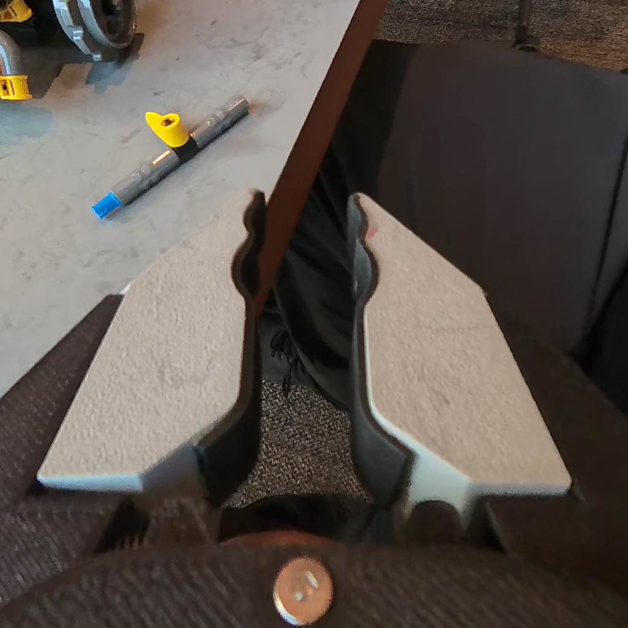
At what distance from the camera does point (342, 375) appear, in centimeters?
About 66.7 centimeters from the camera.
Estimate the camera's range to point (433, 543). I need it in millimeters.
62 millimeters from the camera.
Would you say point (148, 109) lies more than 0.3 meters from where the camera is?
no
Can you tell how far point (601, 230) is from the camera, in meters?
It's roughly 0.237 meters from the lens.
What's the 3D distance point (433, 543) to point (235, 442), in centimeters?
The distance is about 2.9 centimeters.
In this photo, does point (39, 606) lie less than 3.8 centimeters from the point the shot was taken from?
no
